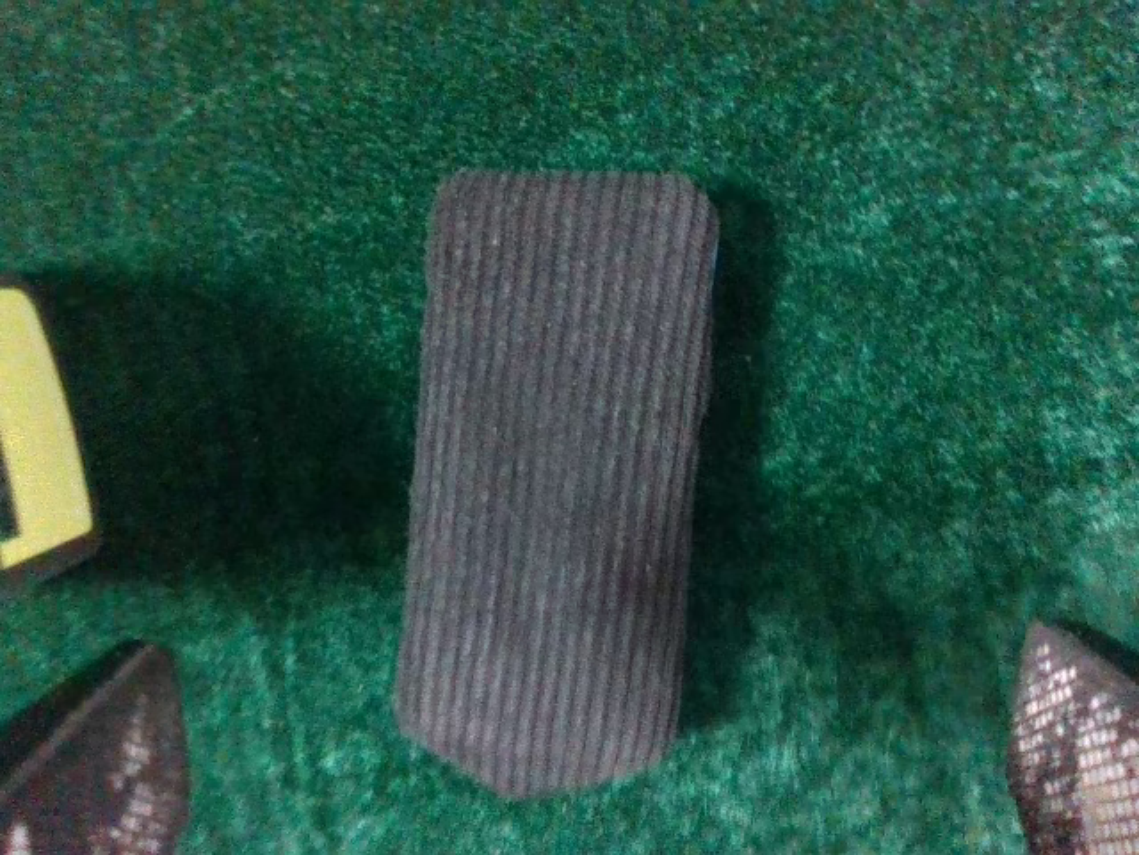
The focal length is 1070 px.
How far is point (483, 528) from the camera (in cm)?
20.0
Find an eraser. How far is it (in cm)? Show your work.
Pixel: (566, 325)
Opposite edges: (534, 795), (578, 173)
Apparent size = sqrt((578 - 534)^2 + (795 - 173)^2) = 624 px
Physical size: about 11.8 cm
Distance from the camera = focal length * physical size / apparent size = 1070 * 11.8 / 624 = 20.2 cm
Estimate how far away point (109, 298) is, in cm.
23.0
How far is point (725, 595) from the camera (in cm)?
22.8
